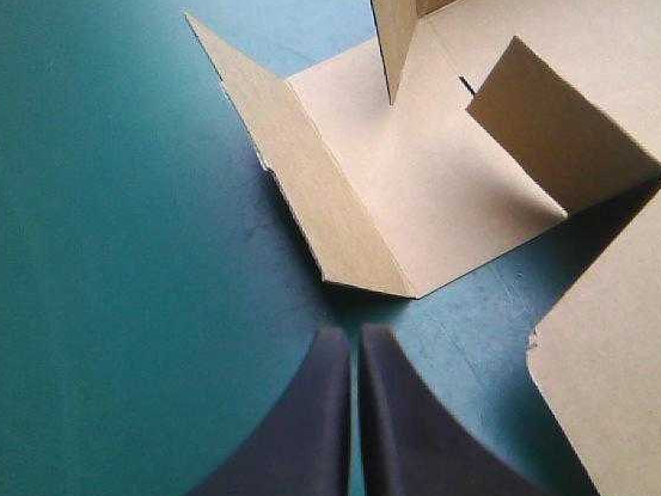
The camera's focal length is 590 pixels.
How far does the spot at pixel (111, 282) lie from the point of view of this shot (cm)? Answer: 37 cm
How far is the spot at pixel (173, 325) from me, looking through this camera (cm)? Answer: 35 cm
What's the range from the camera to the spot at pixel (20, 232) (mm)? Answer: 391 mm
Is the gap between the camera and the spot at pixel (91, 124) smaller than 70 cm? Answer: yes
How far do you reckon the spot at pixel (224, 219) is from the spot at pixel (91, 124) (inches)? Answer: 5 in
